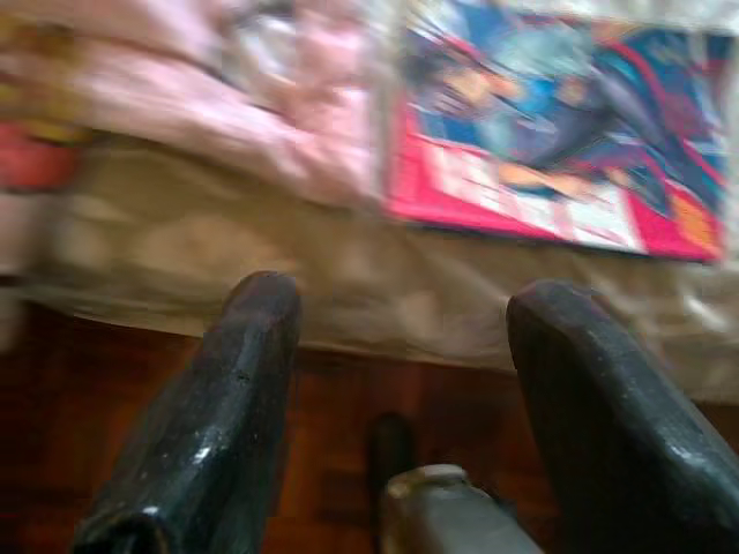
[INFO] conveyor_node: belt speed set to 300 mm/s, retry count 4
Of the magazine near (554,128) and the spot at (558,487), which lies nearer to the camera?
Answer:
The spot at (558,487).
Going by depth from the camera, is the spot at (110,31) the nearer one relative to the spot at (513,124)?
Answer:
Yes.
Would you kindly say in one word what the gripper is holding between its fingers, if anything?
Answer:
Nothing
Say the depth of the spot at (718,187). Measure in inches.
Answer:
11.9in.
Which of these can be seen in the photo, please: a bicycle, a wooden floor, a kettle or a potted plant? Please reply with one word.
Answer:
Floor
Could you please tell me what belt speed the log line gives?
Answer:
300 mm/s
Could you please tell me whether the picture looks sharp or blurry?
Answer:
The picture looks blurry, especially in the background.
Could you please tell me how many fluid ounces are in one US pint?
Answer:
There are 16 US fluid ounces in one US pint.
